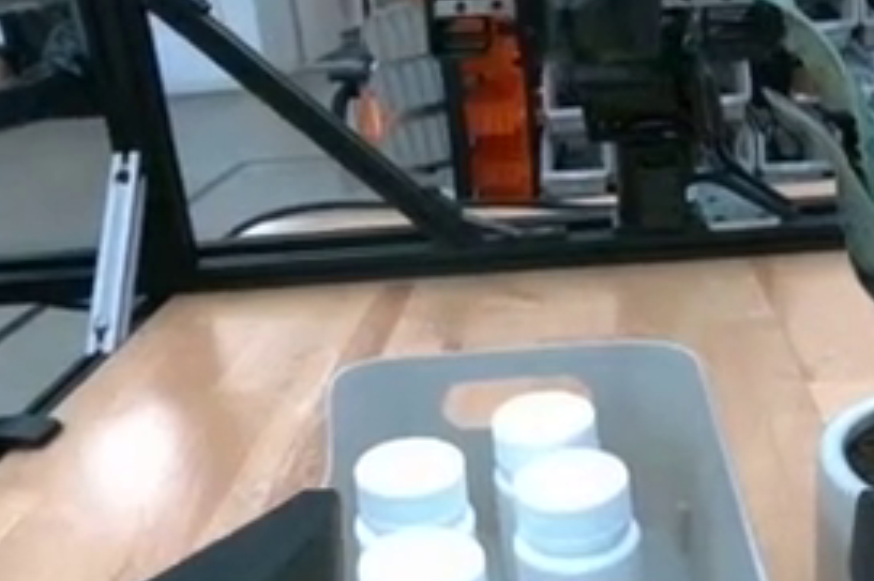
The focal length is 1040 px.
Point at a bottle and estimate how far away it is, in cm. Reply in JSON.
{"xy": [576, 528], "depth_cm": 30.9}
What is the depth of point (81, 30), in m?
0.713
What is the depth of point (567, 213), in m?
0.790
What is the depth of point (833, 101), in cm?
27.9
